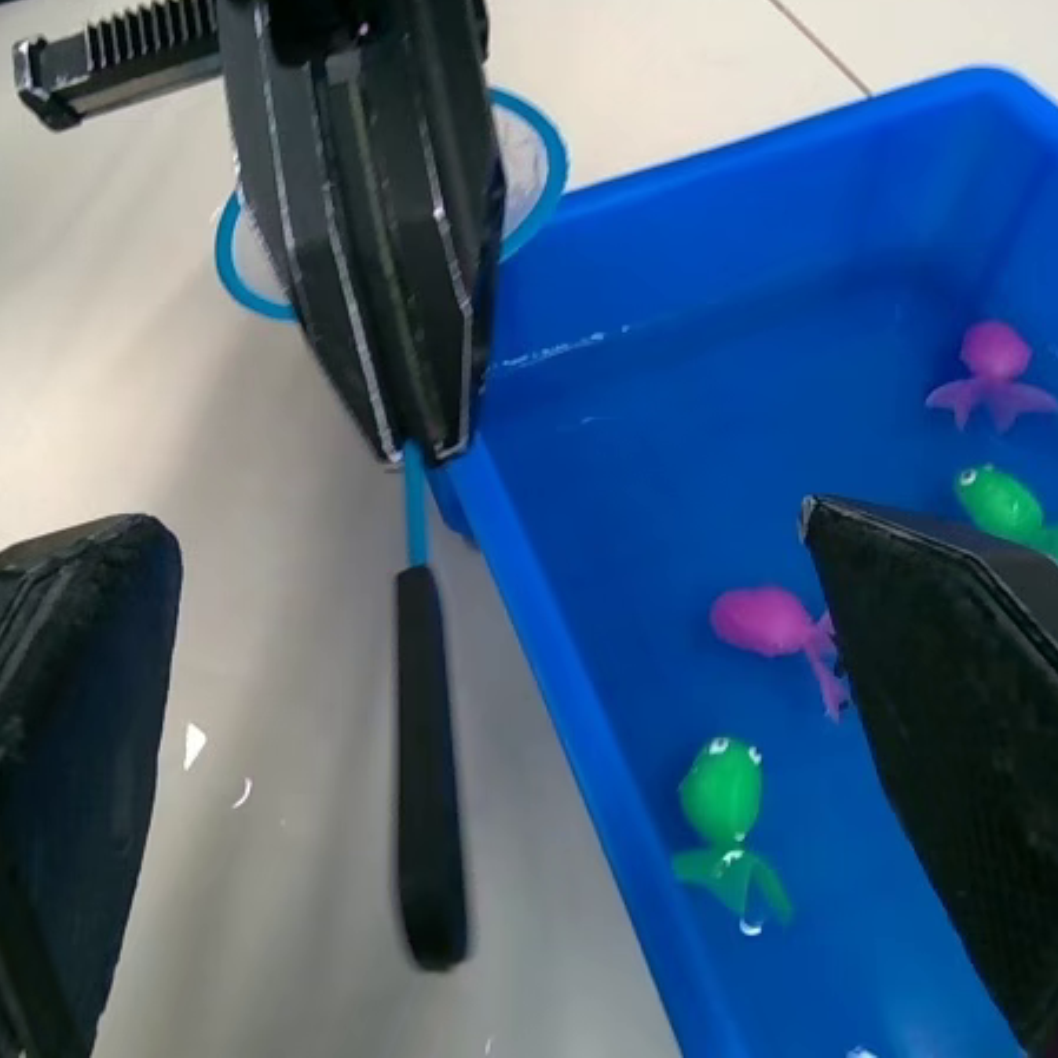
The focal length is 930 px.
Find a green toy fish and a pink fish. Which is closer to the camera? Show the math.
Green toy fish: pixel (722, 785), depth ≈ 20.4 cm
Pink fish: pixel (995, 352), depth ≈ 26.9 cm
Depths: 20.4 < 26.9
Closer: green toy fish
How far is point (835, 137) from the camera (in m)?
0.260
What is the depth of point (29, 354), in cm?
37.5
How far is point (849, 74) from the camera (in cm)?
39.6
